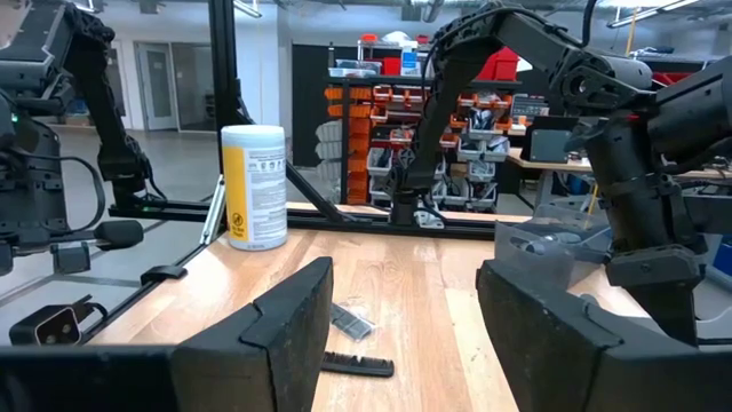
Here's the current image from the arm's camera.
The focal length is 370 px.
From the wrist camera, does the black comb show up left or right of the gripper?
Left, that's it.
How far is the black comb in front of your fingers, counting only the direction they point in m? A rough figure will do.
Still 0.21 m.
